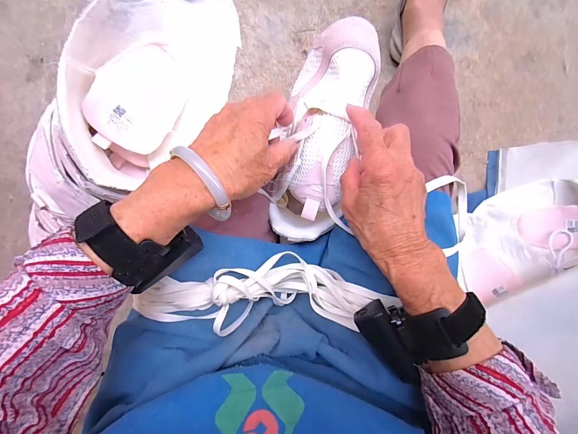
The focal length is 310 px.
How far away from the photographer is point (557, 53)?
626 mm

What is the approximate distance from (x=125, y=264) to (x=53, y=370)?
0.292 ft

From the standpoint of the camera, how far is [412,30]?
0.54m

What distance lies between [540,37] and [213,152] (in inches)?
29.85

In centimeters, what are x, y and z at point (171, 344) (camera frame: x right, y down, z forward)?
(-11.6, 12.5, 29.8)

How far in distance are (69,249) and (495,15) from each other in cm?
82.2

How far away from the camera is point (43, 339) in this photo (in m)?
0.18

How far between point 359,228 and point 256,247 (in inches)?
4.64

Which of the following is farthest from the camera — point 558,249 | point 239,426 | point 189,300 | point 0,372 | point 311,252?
point 558,249

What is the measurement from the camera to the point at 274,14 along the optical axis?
0.65 metres

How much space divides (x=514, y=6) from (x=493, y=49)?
0.09m

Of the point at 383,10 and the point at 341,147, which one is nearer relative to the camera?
the point at 341,147

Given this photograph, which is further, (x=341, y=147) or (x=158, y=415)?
(x=341, y=147)

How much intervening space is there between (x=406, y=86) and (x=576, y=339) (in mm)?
472

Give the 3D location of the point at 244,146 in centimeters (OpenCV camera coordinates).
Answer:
(-3.4, -5.4, 23.2)

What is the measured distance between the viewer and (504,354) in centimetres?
23.1

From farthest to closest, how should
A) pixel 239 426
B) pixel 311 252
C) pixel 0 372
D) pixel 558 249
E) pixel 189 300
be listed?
pixel 558 249 → pixel 311 252 → pixel 189 300 → pixel 239 426 → pixel 0 372

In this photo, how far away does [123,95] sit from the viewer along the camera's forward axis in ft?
1.00

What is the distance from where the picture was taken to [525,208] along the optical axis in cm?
61.8

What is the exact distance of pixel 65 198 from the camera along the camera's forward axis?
29.7cm

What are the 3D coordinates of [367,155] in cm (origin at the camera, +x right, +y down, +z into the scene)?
(6.7, -5.2, 26.1)

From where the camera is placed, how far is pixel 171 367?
0.908 feet

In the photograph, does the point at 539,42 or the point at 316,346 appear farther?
the point at 539,42
